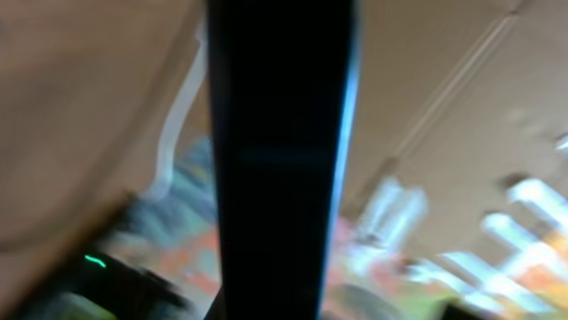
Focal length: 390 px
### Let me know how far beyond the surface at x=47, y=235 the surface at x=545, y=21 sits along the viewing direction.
15.7 inches

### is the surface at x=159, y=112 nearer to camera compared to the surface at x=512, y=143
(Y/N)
Y

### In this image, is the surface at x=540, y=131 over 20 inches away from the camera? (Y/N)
Y

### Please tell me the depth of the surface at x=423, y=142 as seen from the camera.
37.5 inches

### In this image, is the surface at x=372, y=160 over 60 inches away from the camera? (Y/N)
N

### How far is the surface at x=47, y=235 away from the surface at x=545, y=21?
37.4 inches

